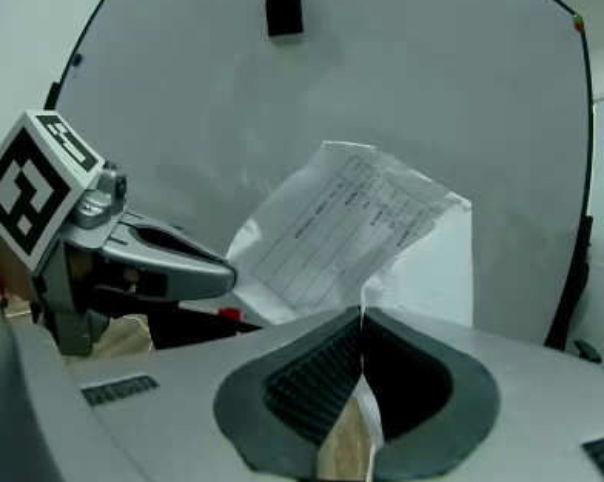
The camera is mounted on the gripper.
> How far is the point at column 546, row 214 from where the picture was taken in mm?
About 271mm from the camera.
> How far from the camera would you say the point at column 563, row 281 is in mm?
It's roughly 292mm from the lens.
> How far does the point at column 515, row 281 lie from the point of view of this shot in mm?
It's about 302mm away.
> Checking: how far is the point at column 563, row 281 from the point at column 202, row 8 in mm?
About 850mm.
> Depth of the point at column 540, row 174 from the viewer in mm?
The depth is 258mm.
